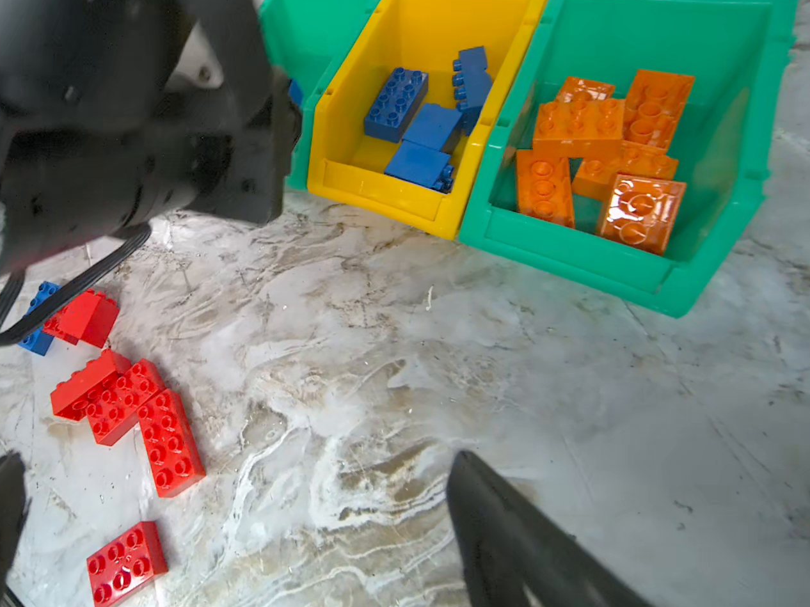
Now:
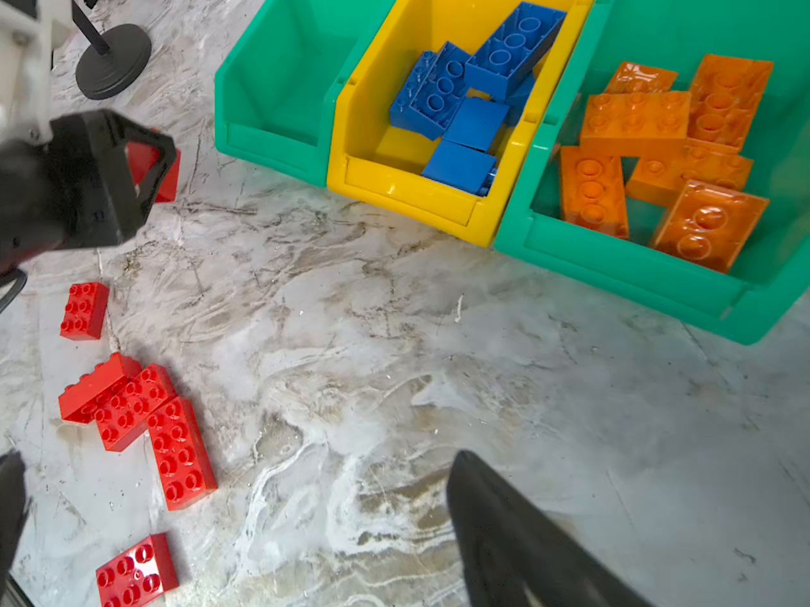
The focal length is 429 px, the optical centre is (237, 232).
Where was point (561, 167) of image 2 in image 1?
[517, 168]
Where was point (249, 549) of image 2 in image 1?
[236, 531]
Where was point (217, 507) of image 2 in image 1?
[205, 493]
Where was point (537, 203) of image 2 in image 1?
[495, 199]
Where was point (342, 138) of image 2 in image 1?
[321, 143]
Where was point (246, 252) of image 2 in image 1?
[232, 254]
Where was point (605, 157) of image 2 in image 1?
[555, 158]
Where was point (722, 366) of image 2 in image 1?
[660, 340]
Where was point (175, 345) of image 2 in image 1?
[164, 342]
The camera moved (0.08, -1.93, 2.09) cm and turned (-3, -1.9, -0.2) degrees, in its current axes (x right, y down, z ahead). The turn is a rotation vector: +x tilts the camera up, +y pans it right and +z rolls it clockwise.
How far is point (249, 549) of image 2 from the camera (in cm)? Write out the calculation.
Match in image 1: (236, 531)
Lens distortion: small, but non-square pixels can throw off triangulation
Depth by eye ≈ 28.3 cm
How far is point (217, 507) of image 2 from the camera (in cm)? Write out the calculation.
Match in image 1: (205, 493)
Lens distortion: small, but non-square pixels can throw off triangulation
Depth by eye ≈ 30.1 cm
